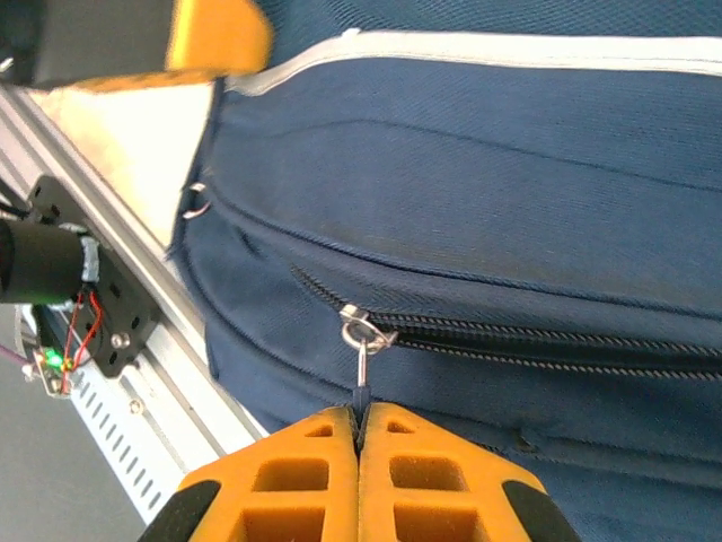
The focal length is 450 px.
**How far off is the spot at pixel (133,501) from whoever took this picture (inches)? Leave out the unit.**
12.7

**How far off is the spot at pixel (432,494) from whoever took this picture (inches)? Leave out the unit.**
2.4

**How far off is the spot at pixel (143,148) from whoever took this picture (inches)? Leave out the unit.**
14.0

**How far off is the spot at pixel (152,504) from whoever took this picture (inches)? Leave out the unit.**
12.4

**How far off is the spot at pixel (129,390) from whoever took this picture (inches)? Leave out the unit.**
13.2

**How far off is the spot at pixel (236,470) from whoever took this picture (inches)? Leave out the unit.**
2.6

